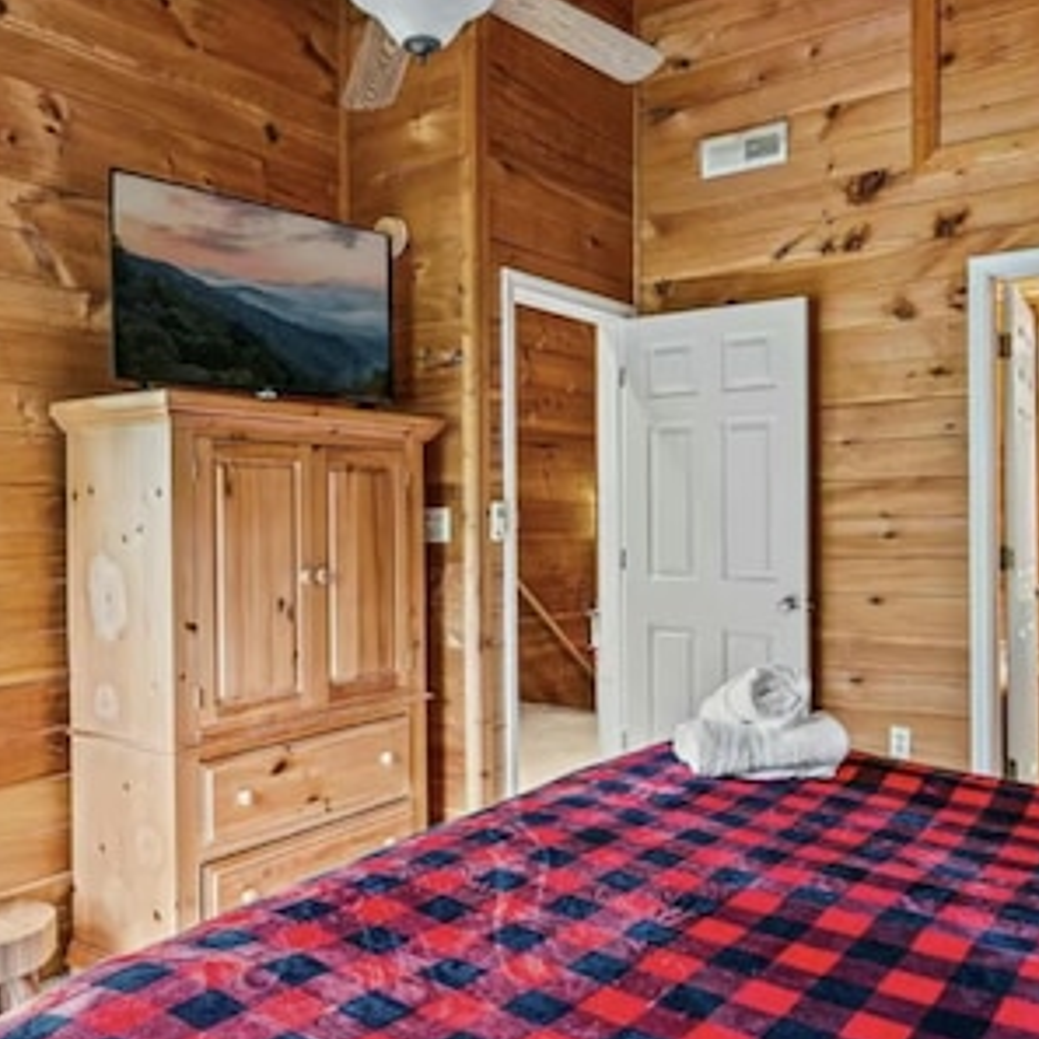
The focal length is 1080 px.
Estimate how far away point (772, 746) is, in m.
2.180
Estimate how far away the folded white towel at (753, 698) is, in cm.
228.4
